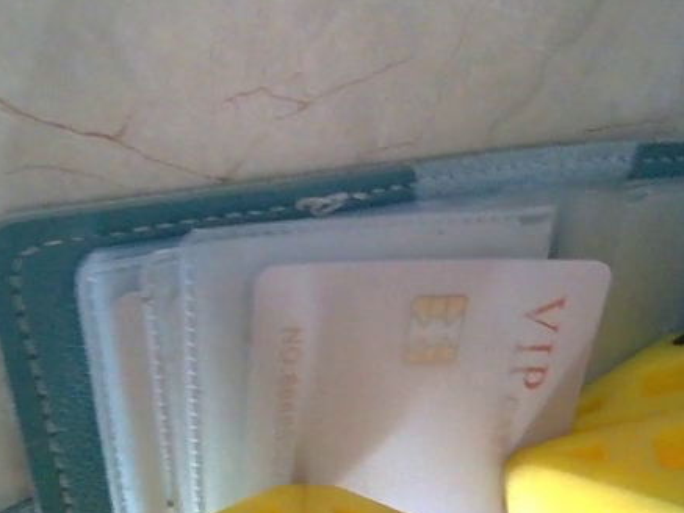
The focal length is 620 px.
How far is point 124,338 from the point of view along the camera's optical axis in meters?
0.076

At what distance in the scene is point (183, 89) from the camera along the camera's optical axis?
73mm

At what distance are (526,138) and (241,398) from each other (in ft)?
0.199

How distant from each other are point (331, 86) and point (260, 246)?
0.076 feet

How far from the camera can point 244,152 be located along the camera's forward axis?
8.0 cm

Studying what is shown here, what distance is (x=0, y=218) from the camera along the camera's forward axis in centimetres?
6.8

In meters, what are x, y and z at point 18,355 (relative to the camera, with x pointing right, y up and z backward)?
(-0.040, -0.012, -0.073)

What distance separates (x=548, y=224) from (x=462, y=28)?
0.108ft

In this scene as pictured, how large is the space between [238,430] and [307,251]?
28 mm

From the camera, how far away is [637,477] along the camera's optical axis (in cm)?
8.5

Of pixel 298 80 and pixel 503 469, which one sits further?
pixel 503 469

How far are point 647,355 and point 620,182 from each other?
33mm

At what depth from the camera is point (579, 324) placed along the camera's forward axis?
0.329 ft

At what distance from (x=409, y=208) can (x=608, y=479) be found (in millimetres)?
47

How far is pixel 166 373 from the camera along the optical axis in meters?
0.079

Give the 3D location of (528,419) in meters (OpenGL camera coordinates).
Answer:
(0.031, -0.027, -0.103)

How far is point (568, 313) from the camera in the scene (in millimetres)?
99

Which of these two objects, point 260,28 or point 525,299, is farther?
point 525,299

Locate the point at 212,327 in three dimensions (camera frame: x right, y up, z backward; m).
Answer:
(-0.017, -0.009, -0.080)

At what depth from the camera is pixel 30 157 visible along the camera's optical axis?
6.8cm
